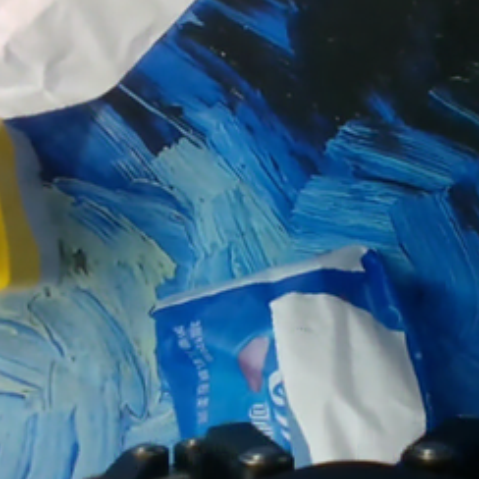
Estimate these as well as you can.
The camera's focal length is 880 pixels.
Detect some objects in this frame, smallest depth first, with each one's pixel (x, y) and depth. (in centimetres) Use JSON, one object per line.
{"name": "white paper tissue", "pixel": [352, 389], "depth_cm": 31.5}
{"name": "blue tissue packet", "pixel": [319, 356], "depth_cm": 32.3}

